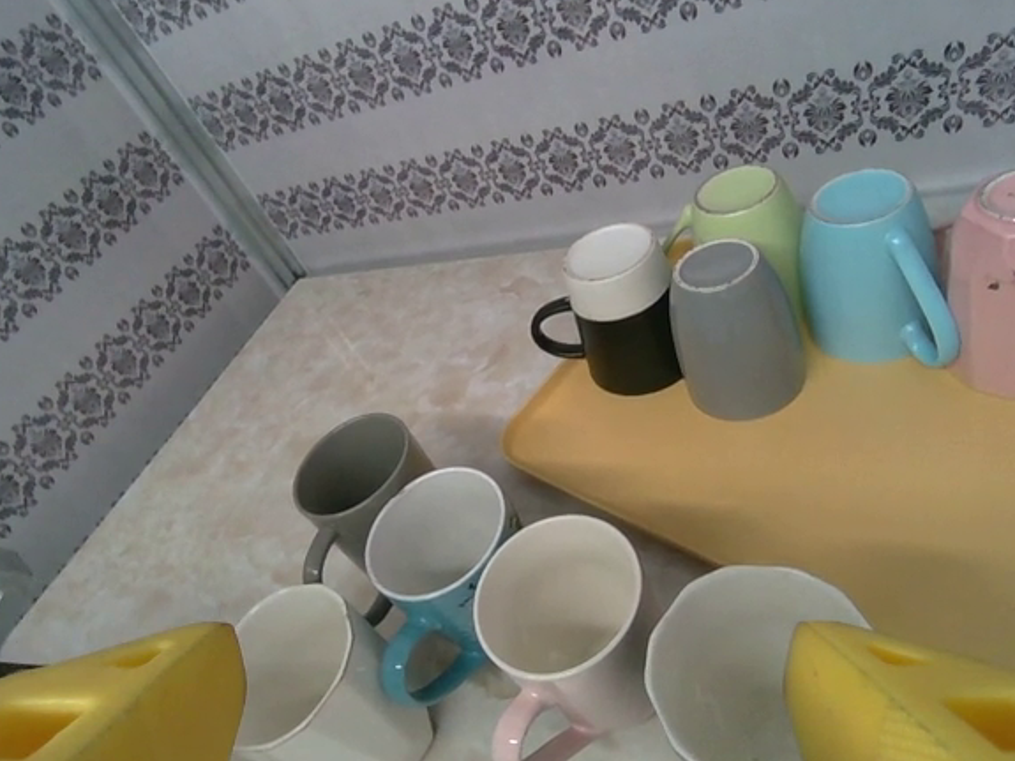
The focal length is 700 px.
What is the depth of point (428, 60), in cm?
65.8
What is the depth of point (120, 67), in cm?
76.9
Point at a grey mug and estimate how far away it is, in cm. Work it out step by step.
Position in the image: (735, 329)
Opposite edges: (712, 243), (758, 417)
Span in the image = sqrt((758 - 712)^2 + (417 - 243)^2) = 180 px
True span: about 11.7 cm
Distance from the camera = focal length * true span / span in the image = 700 * 11.7 / 180 = 45.5 cm
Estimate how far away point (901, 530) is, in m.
0.371
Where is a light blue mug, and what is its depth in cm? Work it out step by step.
Position in the image: (876, 308)
Opposite edges: (844, 176), (891, 359)
Span in the image = sqrt((891 - 844)^2 + (359 - 176)^2) = 189 px
True span: about 12.1 cm
Distance from the camera = focal length * true span / span in the image = 700 * 12.1 / 189 = 44.8 cm
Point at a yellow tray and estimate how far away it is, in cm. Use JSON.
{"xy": [920, 491], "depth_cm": 38.2}
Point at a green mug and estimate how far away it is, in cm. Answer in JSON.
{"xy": [744, 202], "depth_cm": 45.6}
